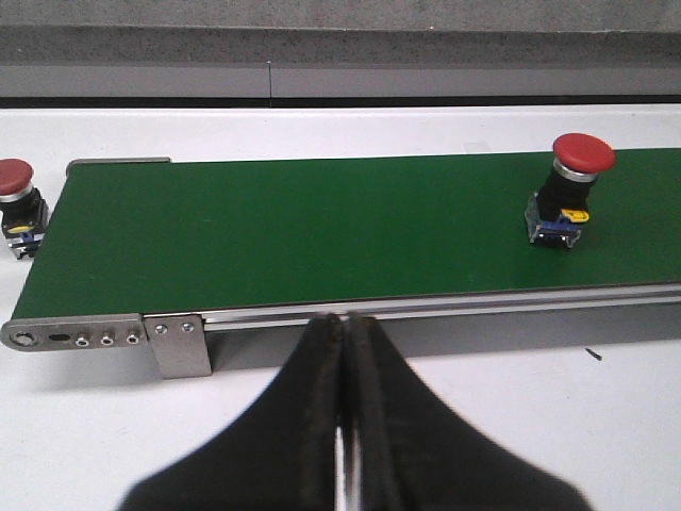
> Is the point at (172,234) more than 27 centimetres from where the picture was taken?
yes
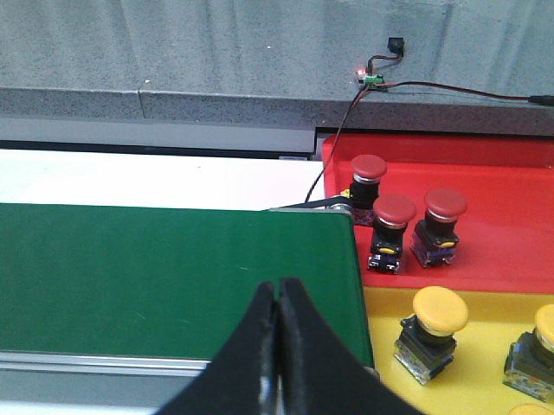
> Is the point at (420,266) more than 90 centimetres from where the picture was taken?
no
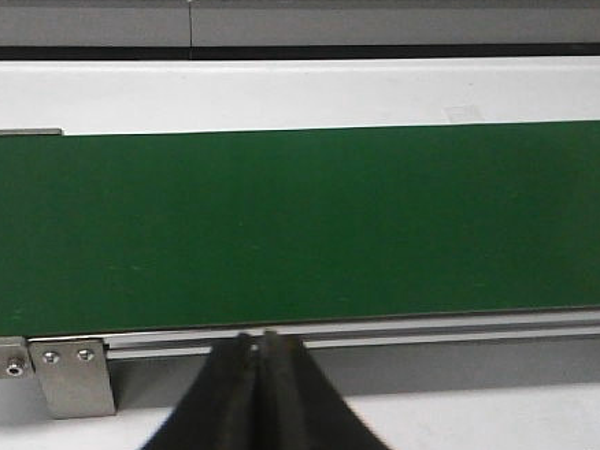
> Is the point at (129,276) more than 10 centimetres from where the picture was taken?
yes
